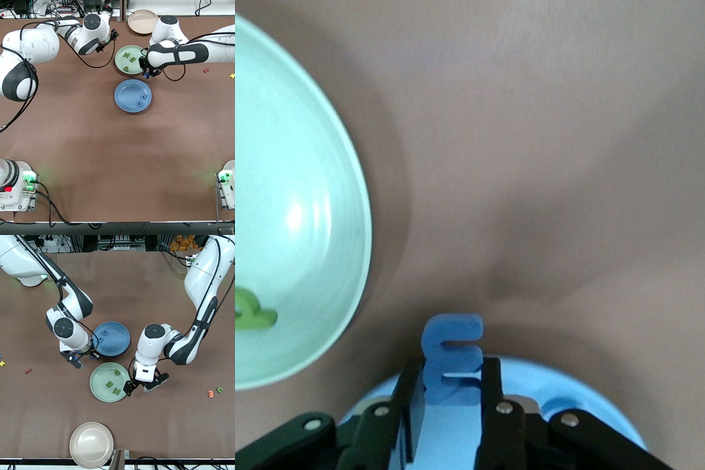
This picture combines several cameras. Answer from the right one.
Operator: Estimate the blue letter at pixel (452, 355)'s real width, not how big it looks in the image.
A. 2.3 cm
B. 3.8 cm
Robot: A
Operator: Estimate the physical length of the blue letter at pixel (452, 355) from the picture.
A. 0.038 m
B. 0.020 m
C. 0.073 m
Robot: A
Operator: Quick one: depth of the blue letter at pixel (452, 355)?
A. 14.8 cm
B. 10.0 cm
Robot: A
